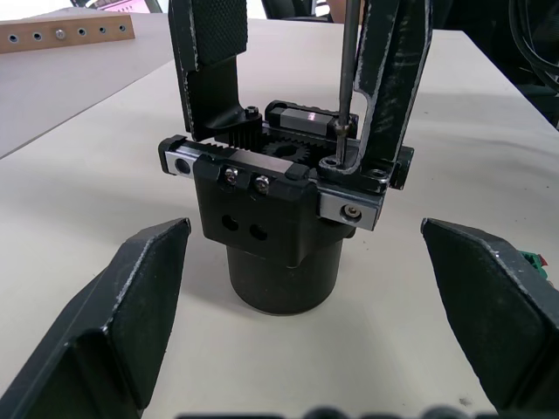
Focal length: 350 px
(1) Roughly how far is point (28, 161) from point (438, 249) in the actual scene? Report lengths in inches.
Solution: About 9.9 inches, straight-line.
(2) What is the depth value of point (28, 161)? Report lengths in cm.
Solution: That's 22.4 centimetres.
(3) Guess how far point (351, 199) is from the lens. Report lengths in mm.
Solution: That's 93 millimetres.
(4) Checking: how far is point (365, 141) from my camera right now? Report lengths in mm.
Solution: 90 millimetres, roughly.
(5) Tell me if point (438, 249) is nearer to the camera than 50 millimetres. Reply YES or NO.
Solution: NO
